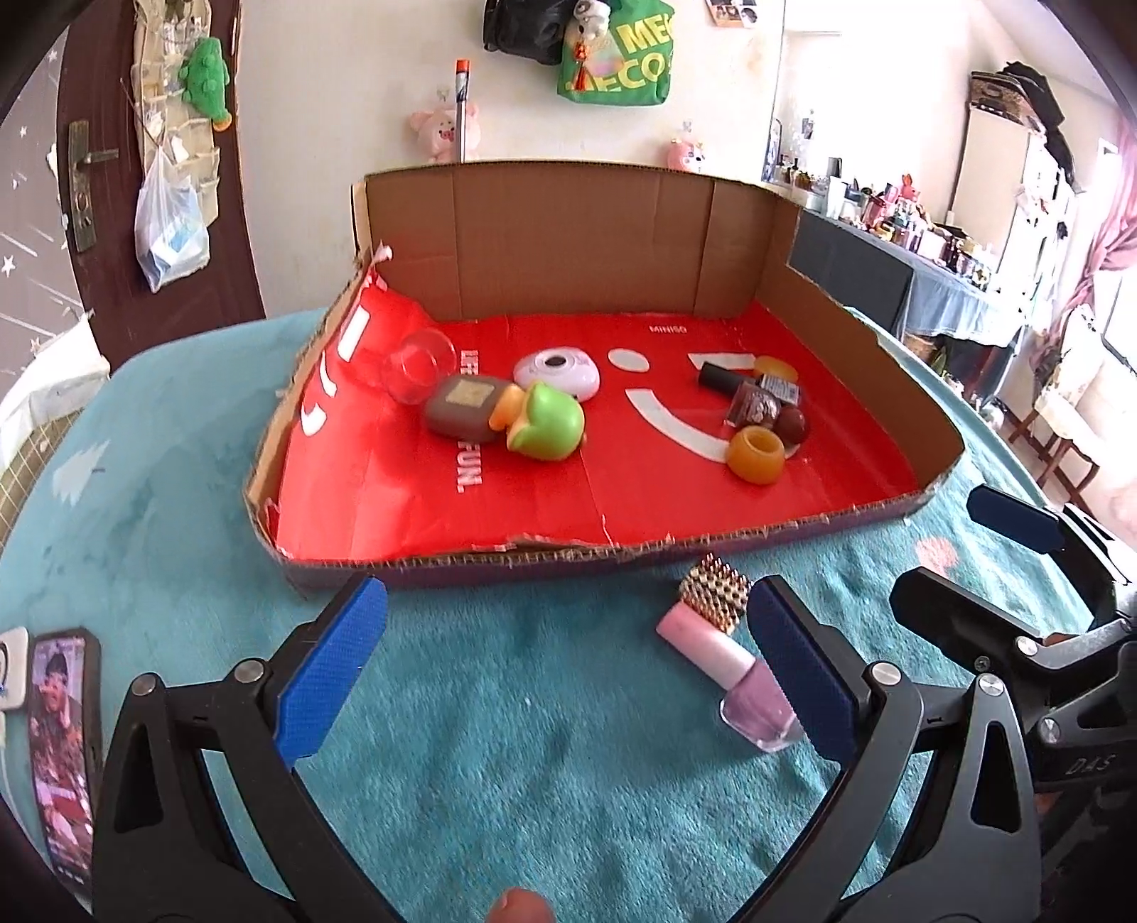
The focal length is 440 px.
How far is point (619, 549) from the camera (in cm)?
15.5
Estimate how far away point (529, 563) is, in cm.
15.1
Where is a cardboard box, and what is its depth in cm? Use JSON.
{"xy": [491, 238], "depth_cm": 31.8}
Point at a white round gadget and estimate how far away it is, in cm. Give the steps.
Location: (562, 366)
Edges: (519, 360), (599, 379)
Apparent span = √((599 - 519)² + (379 - 360)²) = 82 px
Actual span ≈ 5.1 cm
Distance = focal length × actual span / apparent span = 440 × 5.1 / 82 = 27.4 cm
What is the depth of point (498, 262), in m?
0.33
